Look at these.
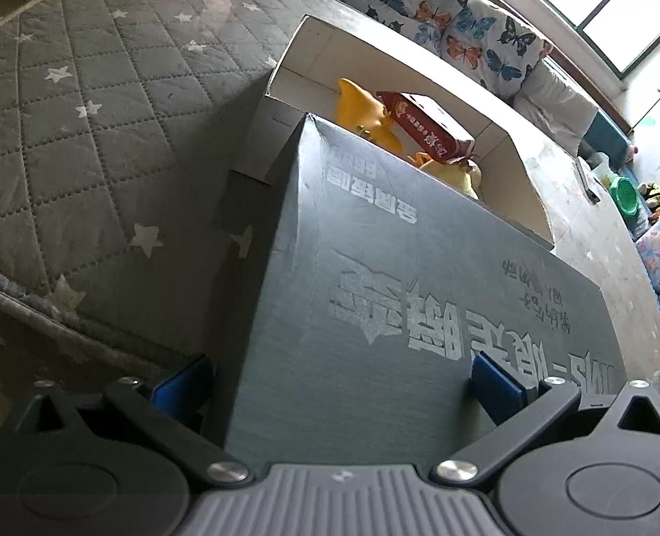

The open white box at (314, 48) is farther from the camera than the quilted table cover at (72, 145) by 14cm.
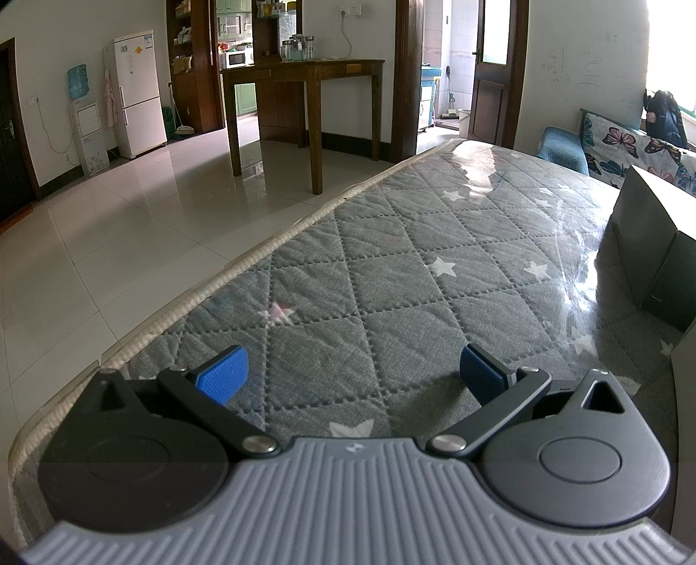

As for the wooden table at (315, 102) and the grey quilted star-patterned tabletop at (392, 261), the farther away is the wooden table.
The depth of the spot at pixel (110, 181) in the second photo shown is 228cm.
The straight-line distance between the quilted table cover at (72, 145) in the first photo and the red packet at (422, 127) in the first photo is 27cm.
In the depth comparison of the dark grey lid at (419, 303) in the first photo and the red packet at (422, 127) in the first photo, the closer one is the dark grey lid.
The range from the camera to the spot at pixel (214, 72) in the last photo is 306cm.
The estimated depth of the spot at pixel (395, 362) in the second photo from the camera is 16cm.
